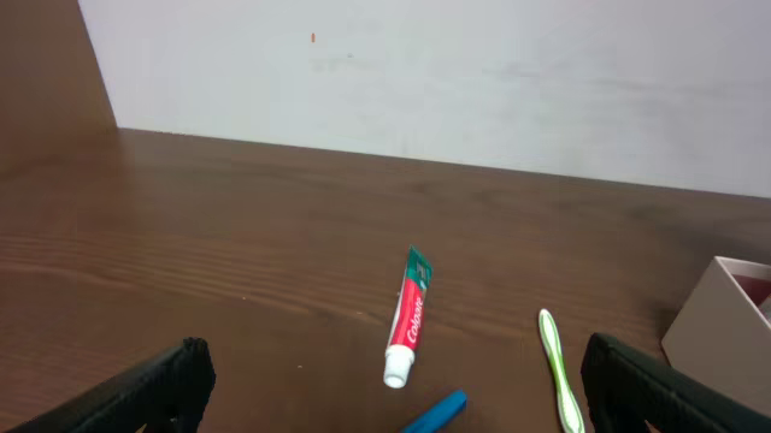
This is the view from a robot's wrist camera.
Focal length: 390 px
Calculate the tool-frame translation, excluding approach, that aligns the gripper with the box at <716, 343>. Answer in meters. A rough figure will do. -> The in-plane displacement from the gripper axis to the box at <716, 343> amounts to 0.21 meters to the right and 0.11 meters down.
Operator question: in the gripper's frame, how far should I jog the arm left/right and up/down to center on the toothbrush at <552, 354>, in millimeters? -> The sideways and vertical offset from the gripper's axis to the toothbrush at <552, 354> is 126 millimeters to the right and 154 millimeters down.
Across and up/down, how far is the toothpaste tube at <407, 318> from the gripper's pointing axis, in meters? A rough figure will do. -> The gripper should go 0.02 meters to the right and 0.13 meters down.
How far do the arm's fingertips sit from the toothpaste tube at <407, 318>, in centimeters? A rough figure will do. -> About 21 centimeters straight-line.
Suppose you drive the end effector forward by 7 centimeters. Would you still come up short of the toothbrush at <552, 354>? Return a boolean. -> true
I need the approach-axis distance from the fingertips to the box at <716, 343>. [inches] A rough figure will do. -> About 5 inches.
